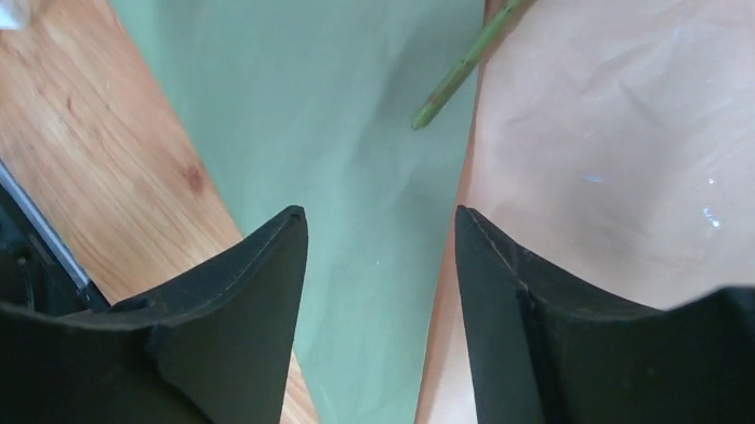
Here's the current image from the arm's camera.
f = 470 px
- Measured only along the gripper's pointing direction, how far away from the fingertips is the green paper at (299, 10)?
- about 10.2 centimeters
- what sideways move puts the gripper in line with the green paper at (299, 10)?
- left: 3.1 centimeters
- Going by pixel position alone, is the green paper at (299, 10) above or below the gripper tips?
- above
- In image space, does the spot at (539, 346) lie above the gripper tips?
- no
